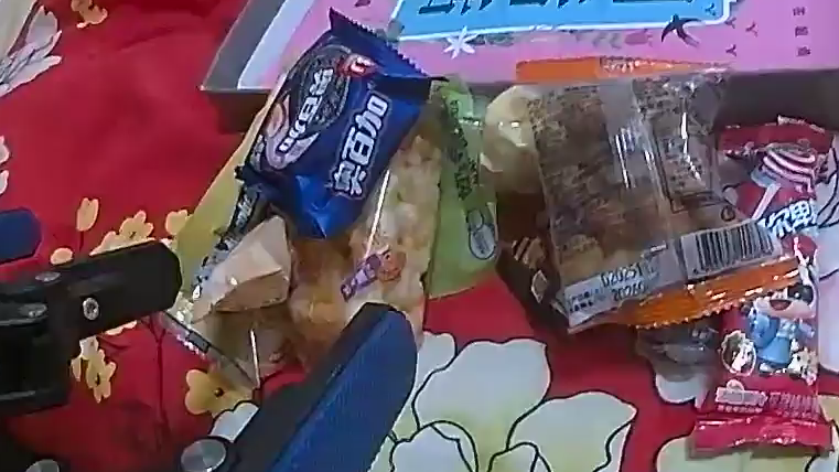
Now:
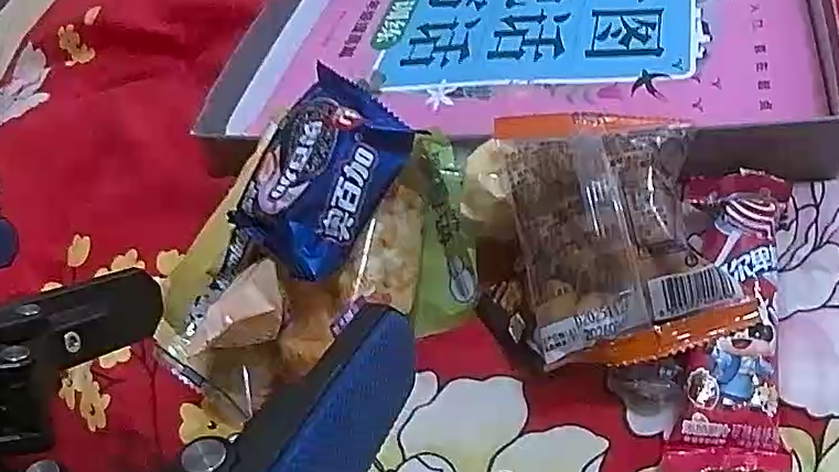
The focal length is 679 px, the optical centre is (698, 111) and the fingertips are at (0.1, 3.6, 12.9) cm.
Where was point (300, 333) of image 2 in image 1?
[309, 295]
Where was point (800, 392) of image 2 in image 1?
out of view
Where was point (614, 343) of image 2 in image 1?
[644, 304]
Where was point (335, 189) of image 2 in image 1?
[346, 140]
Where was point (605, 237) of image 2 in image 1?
[635, 189]
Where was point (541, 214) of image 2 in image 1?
[566, 165]
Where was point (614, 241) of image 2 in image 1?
[644, 193]
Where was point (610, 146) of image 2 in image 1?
[640, 90]
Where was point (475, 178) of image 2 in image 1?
[496, 127]
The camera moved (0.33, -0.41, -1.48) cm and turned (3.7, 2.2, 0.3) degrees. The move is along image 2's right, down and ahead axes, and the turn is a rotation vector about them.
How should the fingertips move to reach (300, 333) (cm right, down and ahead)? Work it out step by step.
Match in image 1: (309, 295)
Lens distortion: too large to triangulate
Depth by eye ≈ 19.8 cm
Right of the camera ≈ -13.9 cm
Down from the camera ≈ 7.7 cm
Offset = (right, down, depth) - fingertips = (-13.9, 7.7, 19.8) - (0.1, 3.6, 12.9) = (-14.0, 4.1, 6.9) cm
Between the fingers? no
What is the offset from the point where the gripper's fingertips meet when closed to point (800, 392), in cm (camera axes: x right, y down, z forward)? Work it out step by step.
Match in image 1: out of view, so can't triangulate
Depth by eye ≈ 20.3 cm
Right of the camera ≈ 3.3 cm
Down from the camera ≈ 9.0 cm
Offset = (right, down, depth) - fingertips = (3.3, 9.0, 20.3) - (0.1, 3.6, 12.9) = (3.2, 5.4, 7.4) cm
Between the fingers? no
